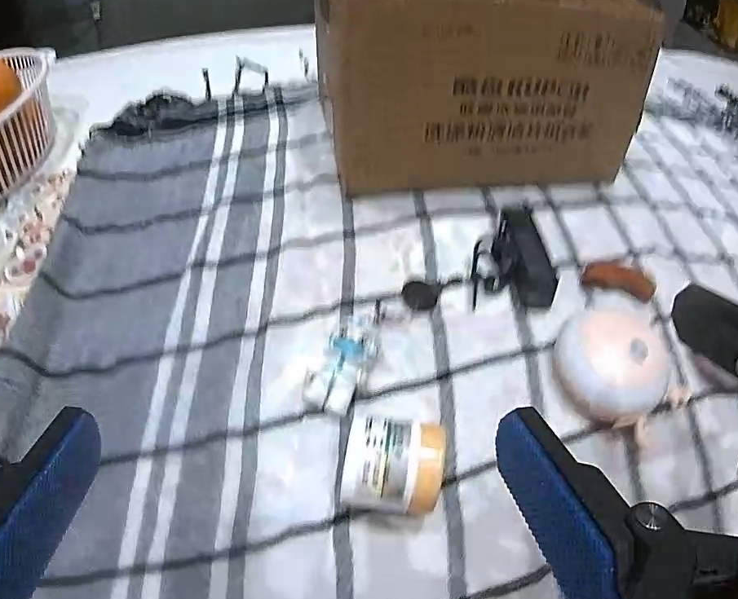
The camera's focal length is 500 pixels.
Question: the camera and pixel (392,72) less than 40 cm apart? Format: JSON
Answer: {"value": true}

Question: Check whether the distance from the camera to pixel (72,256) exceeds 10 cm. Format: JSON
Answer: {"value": true}

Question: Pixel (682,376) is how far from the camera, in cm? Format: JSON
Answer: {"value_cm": 26.4}

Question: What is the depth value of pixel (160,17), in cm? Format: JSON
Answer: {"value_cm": 55.3}

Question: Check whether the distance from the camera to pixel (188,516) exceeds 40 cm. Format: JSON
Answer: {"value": false}

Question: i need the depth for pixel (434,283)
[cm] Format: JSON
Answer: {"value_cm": 30.1}

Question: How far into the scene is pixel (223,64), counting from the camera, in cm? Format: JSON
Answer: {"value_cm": 50.5}

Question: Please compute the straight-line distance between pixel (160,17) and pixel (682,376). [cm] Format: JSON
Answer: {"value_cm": 69.6}

